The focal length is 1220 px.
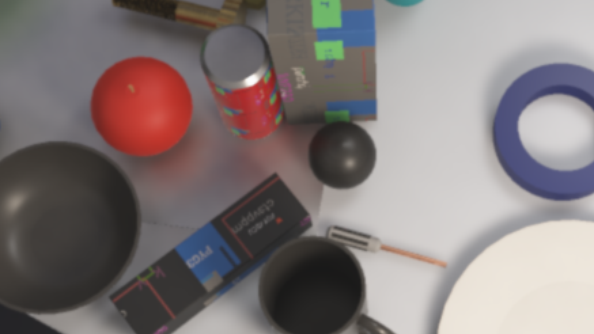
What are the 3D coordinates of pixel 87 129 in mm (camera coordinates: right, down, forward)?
(-176, -32, 1055)

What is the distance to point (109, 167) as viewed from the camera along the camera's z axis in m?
1.008

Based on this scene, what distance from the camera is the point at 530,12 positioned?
106.0 cm

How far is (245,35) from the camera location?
92.5 centimetres

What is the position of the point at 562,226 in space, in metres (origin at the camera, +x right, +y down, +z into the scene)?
(0.217, 0.049, 0.983)

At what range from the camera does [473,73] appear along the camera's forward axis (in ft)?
3.436

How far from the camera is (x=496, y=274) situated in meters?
0.982

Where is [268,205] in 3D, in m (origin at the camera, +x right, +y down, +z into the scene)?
(-0.023, 0.031, 0.984)

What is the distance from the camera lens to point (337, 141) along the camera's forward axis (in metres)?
0.978

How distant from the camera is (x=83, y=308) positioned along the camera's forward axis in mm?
1013

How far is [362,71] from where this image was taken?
925mm

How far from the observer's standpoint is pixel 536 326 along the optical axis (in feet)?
3.209
